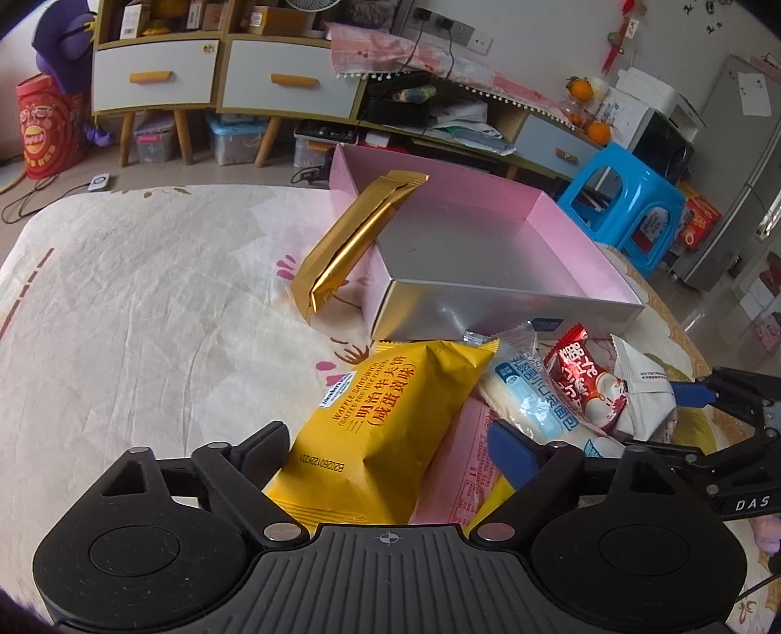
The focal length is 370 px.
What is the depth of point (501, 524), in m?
0.062
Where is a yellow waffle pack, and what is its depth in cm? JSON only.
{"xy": [390, 429], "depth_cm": 12.5}
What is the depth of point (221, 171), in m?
0.895
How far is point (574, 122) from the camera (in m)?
1.145
